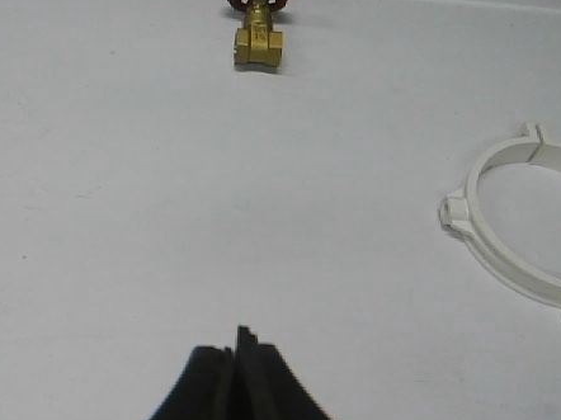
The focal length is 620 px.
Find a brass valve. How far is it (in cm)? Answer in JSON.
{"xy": [258, 43], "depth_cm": 45.0}
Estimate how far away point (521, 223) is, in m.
0.408
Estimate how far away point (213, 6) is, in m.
0.500
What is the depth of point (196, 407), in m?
0.093
